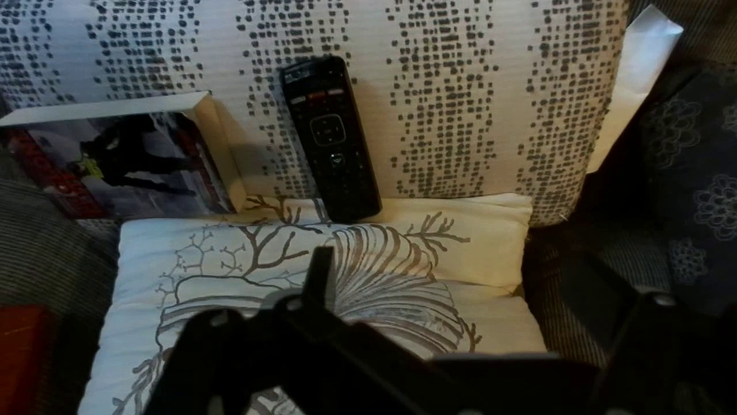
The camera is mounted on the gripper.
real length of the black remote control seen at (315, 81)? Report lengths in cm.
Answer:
about 15.1 centimetres
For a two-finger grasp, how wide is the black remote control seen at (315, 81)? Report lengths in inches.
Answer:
about 2.1 inches
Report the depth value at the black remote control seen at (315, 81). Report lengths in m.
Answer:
about 0.324 metres
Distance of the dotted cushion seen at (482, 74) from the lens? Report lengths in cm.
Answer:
about 36.0 centimetres
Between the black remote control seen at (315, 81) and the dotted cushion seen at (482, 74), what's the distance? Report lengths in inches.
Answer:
about 5.6 inches
